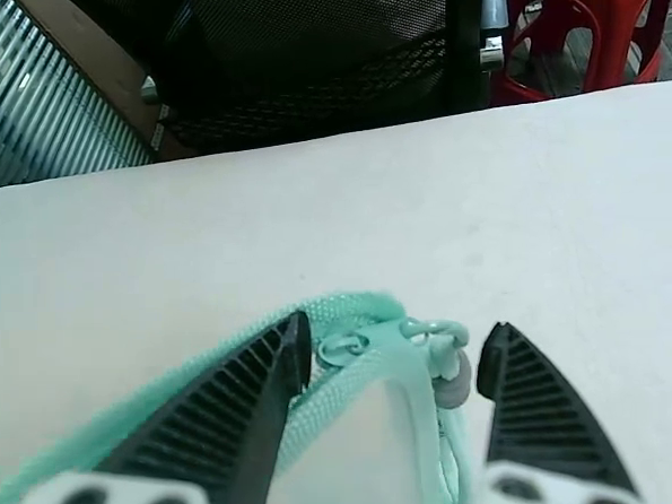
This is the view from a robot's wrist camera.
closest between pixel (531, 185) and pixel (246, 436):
Pixel (246, 436)
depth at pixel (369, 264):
33 centimetres
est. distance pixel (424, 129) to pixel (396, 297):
13 centimetres
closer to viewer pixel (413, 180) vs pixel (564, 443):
Pixel (564, 443)
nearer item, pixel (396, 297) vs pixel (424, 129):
Pixel (396, 297)
